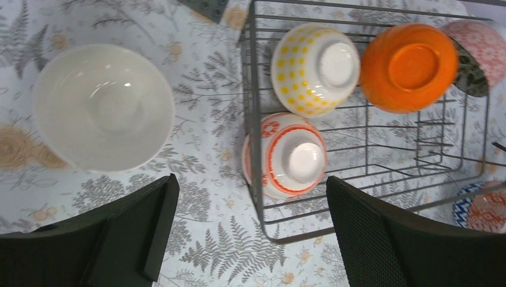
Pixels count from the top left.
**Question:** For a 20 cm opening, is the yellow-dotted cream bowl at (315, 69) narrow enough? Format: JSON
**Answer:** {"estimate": true}

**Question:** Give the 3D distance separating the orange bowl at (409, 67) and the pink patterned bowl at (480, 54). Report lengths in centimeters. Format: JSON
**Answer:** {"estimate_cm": 9.1}

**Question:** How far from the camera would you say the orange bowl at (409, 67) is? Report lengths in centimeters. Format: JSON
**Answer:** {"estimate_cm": 29.9}

